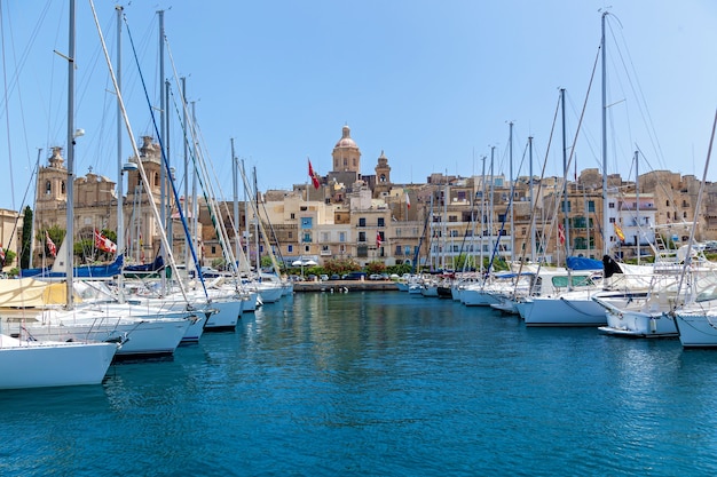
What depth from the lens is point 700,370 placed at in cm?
1905

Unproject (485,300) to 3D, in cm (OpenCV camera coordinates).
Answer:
(817, 399, 4397)

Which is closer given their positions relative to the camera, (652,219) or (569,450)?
(569,450)

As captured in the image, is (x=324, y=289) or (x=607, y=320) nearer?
(x=607, y=320)

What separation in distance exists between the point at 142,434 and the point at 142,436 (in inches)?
6.1

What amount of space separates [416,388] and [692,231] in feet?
34.0

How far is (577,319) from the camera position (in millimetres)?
29688

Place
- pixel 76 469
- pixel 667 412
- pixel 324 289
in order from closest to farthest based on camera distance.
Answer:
pixel 76 469, pixel 667 412, pixel 324 289

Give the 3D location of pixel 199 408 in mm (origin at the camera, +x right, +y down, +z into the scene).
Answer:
(-3624, 3899, 15555)

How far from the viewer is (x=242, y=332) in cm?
3027

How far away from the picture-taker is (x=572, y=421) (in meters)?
14.2

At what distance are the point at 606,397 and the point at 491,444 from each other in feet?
16.3

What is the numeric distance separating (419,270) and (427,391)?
55238mm

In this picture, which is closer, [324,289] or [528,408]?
[528,408]

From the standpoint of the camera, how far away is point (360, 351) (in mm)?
24266

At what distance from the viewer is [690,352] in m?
21.6

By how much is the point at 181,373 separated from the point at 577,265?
787 inches

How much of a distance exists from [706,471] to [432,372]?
934cm

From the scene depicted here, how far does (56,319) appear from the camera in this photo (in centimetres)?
1842

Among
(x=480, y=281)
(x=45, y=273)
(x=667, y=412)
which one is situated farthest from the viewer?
(x=480, y=281)

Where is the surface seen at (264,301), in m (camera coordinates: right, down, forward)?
(-6.93, 4.62, 49.91)

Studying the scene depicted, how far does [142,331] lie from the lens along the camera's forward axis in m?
20.0

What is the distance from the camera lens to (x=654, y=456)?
39.1 feet
